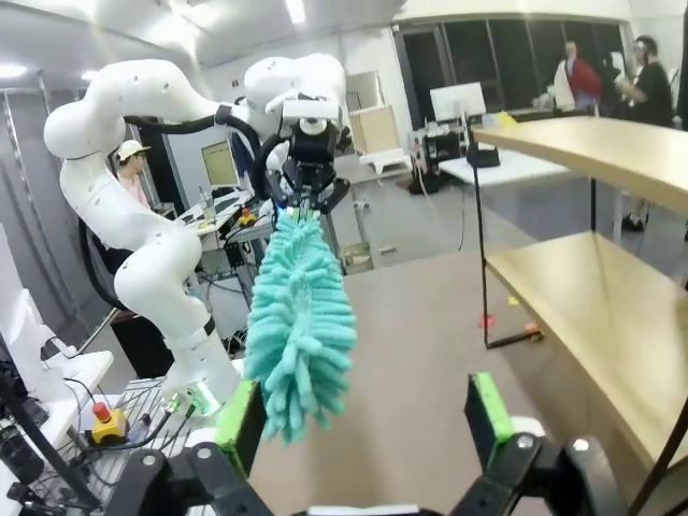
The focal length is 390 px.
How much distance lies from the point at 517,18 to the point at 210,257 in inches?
227.83

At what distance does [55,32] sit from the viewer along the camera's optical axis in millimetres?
2241

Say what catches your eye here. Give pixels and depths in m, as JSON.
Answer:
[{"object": "duster", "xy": [300, 323], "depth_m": 0.223}, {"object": "shelf", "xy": [602, 306], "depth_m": 0.359}]

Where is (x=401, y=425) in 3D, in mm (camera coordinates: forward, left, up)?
(498, -78, -216)

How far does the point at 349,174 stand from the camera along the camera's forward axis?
2.14 meters

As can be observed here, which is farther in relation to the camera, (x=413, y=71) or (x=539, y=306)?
(x=413, y=71)

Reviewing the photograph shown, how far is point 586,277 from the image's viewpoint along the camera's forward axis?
417 millimetres

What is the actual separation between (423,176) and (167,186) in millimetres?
3633

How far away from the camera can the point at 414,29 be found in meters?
5.11

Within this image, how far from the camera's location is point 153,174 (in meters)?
5.05

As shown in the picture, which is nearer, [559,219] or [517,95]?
[559,219]

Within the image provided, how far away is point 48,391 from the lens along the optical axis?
29.72 inches

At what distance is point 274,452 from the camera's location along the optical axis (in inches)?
19.56

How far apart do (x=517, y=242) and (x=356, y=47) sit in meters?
4.01

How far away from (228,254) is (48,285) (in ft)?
8.57

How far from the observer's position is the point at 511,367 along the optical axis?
21.37 inches

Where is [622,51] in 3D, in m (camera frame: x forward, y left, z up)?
(4.472, -4.625, 3.596)

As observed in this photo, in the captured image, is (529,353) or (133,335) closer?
(529,353)
